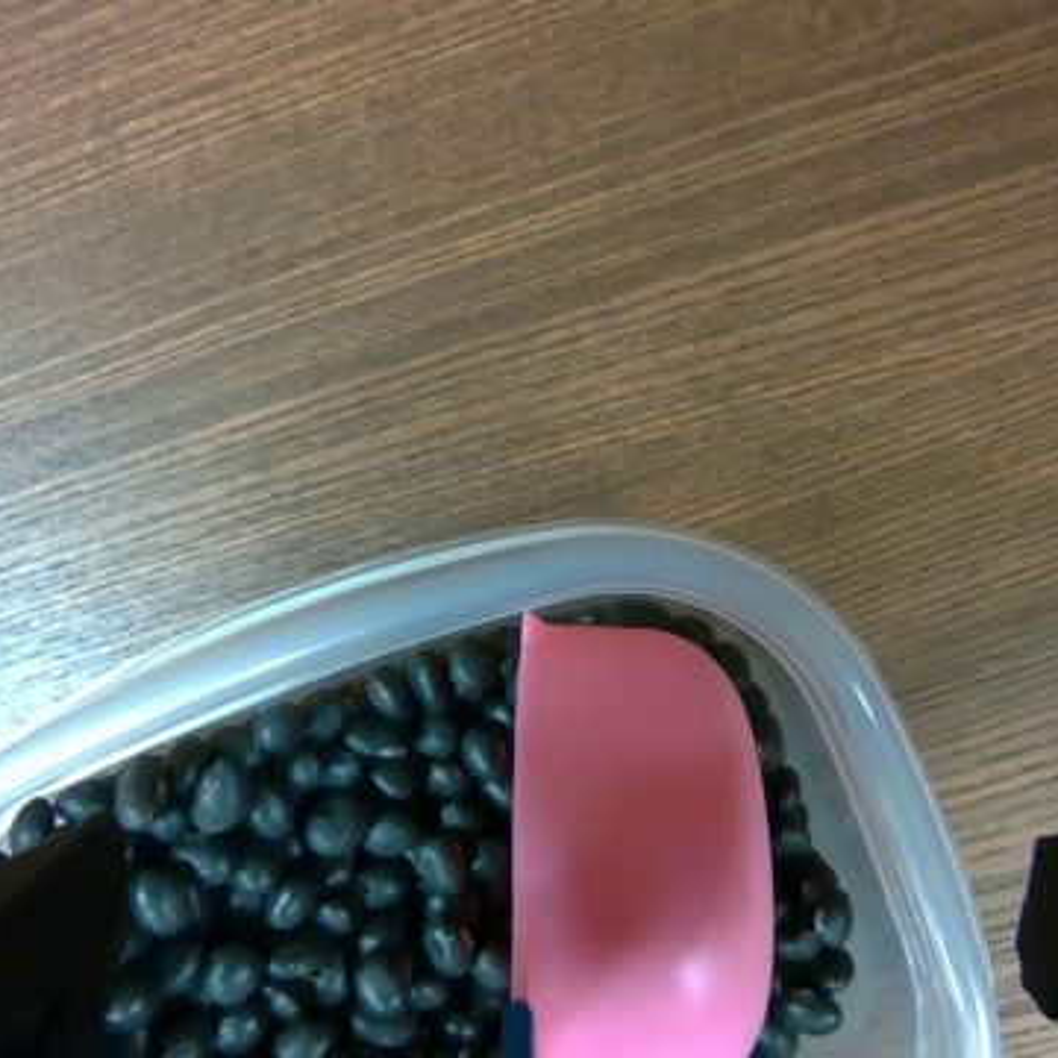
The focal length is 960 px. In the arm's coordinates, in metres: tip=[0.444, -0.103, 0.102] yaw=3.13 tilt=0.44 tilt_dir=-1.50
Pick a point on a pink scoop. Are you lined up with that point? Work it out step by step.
Pink scoop: at (642, 824)
Spot straight below the gripper: (600, 781)
Offset right in the image ≈ 0.006 m
Offset up in the image ≈ -0.006 m
Image right, in the arm's axes = (cos(yaw), sin(yaw)) = (cos(3.13), sin(3.13)) = (-1.000, 0.012)
Image up, in the arm's axes = (-sin(yaw), cos(yaw)) = (-0.012, -1.000)
Move = offset right * image right + offset up * image up = 0.006 * (-1.000, 0.012) + (-0.006) * (-0.012, -1.000) = (-0.006, 0.006) m
Goal = tip + move = (0.444, -0.103) + (-0.006, 0.006) = (0.438, -0.097) m
Length of the move = sqrt((-0.006)^2 + 0.006^2) = 0.008 m
Lined up (within 0.02 m)? 0.008 < 0.02, so yes
